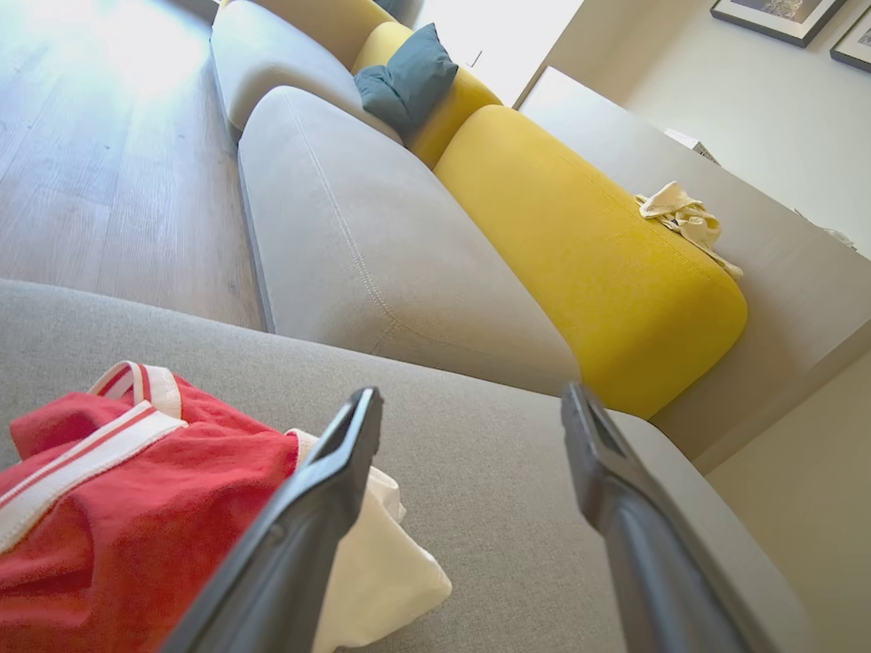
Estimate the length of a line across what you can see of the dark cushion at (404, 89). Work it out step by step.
True size: about 32.2 cm
Edge pixels: (371, 113), (449, 58)
Size in the image = sqrt((449 - 371)^2 + (113 - 58)^2) = 95 px
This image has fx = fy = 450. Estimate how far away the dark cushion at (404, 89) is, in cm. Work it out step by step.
Depth = focal length * true size / size in the image = 450 * 32.2 / 95 = 152.5 cm
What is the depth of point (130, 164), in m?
1.08
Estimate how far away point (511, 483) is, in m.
0.44
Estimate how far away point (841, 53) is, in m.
1.22
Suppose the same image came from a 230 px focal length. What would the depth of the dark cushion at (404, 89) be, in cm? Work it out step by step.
Depth = focal length * true size / size in the image = 230 * 32.2 / 95 = 78.0 cm
